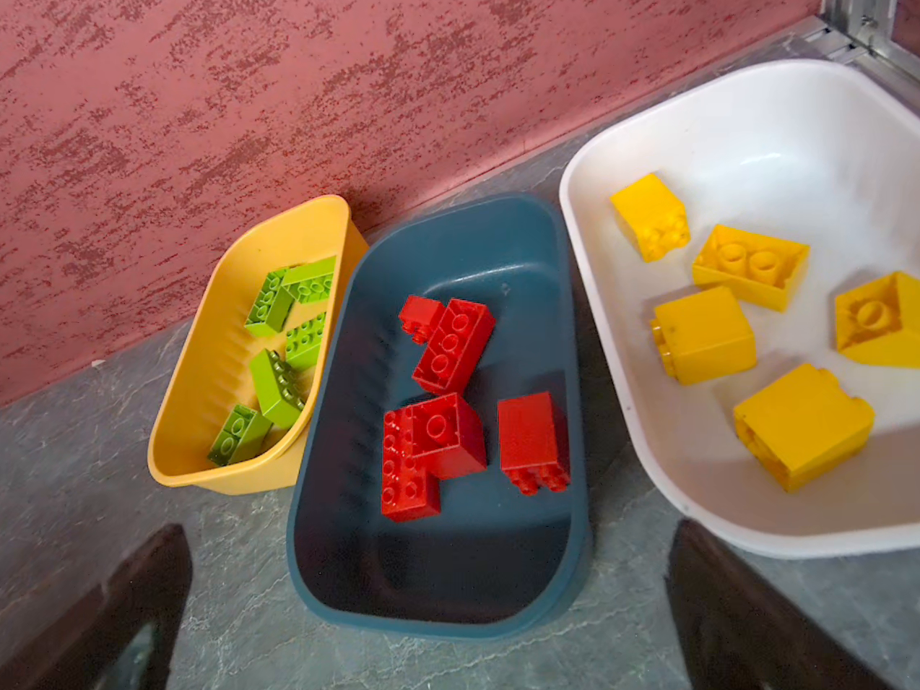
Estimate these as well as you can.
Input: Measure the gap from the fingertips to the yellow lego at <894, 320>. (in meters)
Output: 0.25 m
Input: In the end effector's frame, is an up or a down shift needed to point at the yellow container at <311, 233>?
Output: down
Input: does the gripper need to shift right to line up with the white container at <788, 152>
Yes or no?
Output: yes
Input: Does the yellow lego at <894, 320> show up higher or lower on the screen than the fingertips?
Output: higher
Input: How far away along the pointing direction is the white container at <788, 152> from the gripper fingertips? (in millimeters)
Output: 250 mm
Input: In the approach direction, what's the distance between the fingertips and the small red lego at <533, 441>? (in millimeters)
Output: 136 mm
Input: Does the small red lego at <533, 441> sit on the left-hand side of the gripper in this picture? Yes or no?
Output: no
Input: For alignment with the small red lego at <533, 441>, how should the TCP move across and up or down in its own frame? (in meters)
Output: 0.06 m to the right, 0.11 m down
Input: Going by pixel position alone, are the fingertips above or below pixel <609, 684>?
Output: above
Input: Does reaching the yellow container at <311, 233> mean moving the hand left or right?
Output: left
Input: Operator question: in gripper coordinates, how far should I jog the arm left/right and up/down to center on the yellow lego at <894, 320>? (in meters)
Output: 0.22 m to the right, 0.03 m down
